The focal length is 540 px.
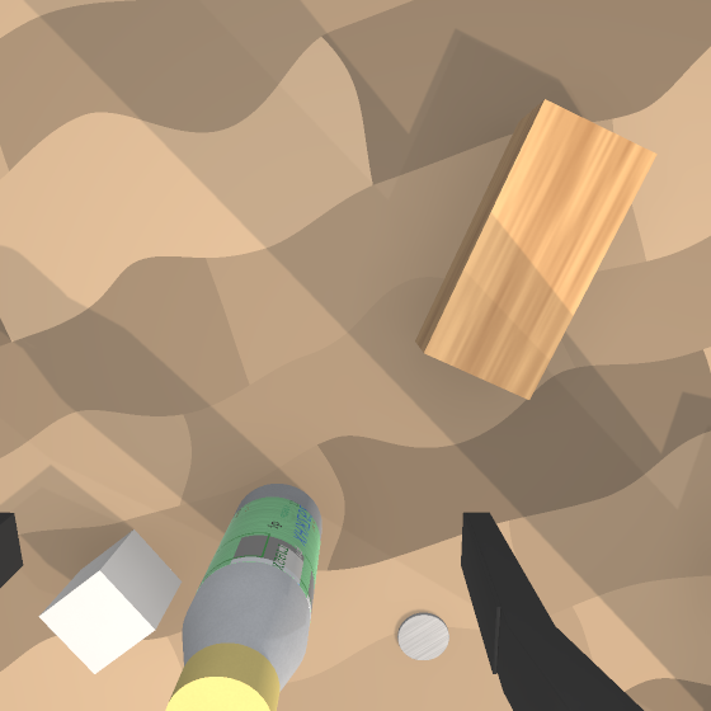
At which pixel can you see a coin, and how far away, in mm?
[423,636], 267 mm

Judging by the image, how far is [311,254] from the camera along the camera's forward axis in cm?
23.7

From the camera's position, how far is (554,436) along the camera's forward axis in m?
0.251

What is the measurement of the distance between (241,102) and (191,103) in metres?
0.021

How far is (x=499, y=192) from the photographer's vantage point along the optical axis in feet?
0.664

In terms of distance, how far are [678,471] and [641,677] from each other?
4.36 inches

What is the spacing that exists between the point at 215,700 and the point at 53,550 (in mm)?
159

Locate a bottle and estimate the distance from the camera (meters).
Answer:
(252, 606), 0.170 meters

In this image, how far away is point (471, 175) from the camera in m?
0.231

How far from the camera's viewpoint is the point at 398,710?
10.88 inches

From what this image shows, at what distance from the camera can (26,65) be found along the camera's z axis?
224 millimetres

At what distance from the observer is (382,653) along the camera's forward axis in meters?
0.271

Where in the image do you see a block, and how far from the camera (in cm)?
(533, 248), 20.4 cm

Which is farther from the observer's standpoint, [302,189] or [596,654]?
[596,654]

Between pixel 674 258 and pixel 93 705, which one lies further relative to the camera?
pixel 93 705

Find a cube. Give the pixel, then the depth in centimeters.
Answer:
(112, 602), 22.7 centimeters

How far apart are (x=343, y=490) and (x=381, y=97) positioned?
177mm

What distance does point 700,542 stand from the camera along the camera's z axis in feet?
0.853

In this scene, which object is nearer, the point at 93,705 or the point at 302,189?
the point at 302,189

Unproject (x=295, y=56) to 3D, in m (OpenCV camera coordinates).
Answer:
(-0.025, -0.125, 0.223)

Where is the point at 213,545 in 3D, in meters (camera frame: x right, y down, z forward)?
(-0.069, 0.092, 0.261)
